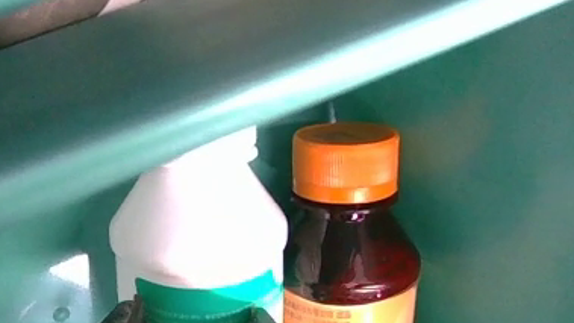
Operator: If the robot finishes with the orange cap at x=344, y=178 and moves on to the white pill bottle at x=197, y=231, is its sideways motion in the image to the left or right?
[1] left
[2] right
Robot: 1
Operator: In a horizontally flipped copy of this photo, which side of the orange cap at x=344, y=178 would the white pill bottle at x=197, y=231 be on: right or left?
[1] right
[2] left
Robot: 1
